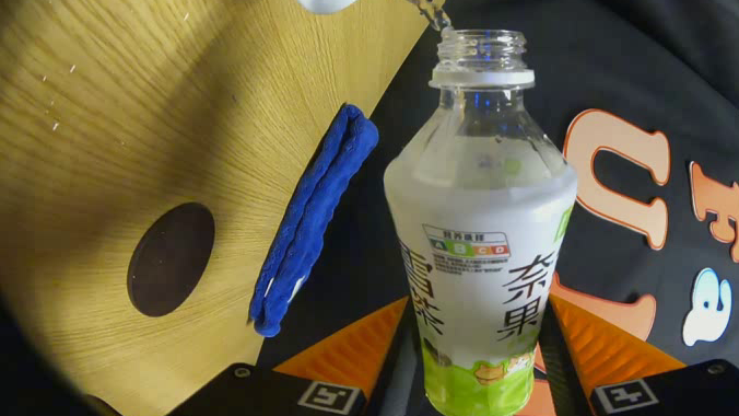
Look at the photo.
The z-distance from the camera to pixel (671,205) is 25.1in.
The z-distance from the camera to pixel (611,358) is 3.1in.
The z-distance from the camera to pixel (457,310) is 4.1in.
